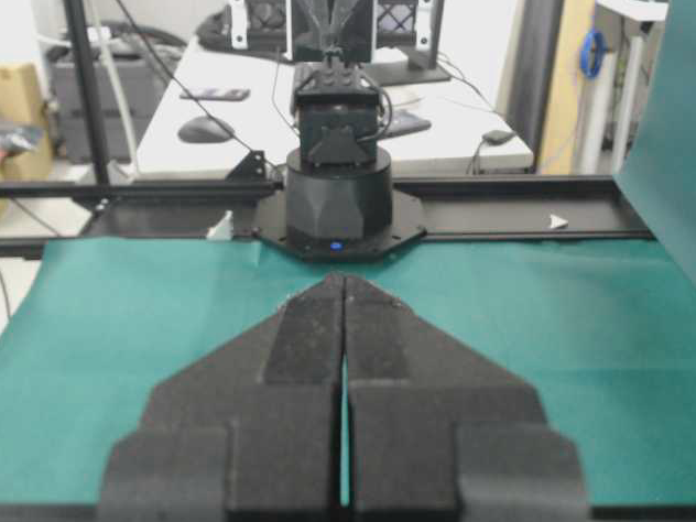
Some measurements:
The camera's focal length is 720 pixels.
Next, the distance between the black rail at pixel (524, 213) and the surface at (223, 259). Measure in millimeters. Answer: 379 mm
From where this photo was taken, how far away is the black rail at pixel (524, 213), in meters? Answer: 0.897 m
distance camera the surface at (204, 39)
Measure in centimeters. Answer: 169.0 cm
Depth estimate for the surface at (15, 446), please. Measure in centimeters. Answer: 53.4 cm
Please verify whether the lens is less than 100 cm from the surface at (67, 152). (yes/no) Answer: no
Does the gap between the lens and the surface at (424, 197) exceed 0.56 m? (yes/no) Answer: yes
